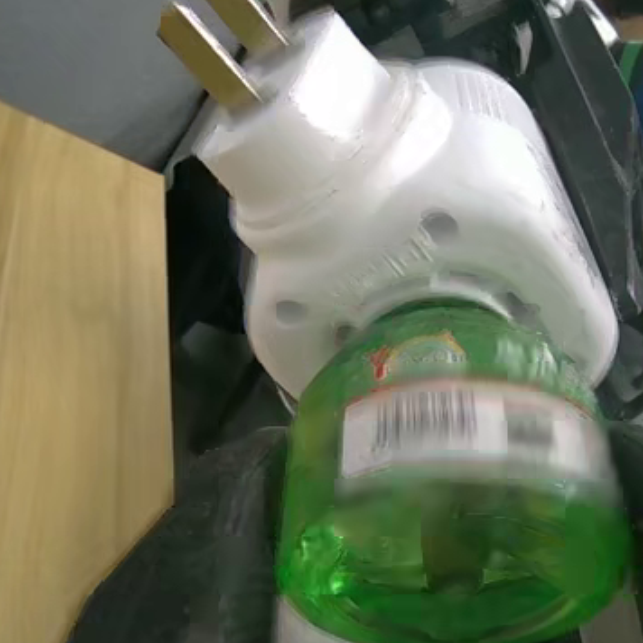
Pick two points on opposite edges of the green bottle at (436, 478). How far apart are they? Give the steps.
Physical size ≈ 3.9 cm
Edge pixels: (288, 470), (615, 488)
Size in pixels = √((615 - 288)² + (488 - 470)²) = 327 px
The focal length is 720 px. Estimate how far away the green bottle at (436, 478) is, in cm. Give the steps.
Distance = focal length × physical size / size in pixels = 720 × 3.9 / 327 = 8.6 cm
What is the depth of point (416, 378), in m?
0.083
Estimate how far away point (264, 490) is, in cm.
8.2
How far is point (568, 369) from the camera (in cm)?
9.3
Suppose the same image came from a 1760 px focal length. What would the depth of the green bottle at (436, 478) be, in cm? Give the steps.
Distance = focal length × physical size / size in pixels = 1760 × 3.9 / 327 = 21.0 cm
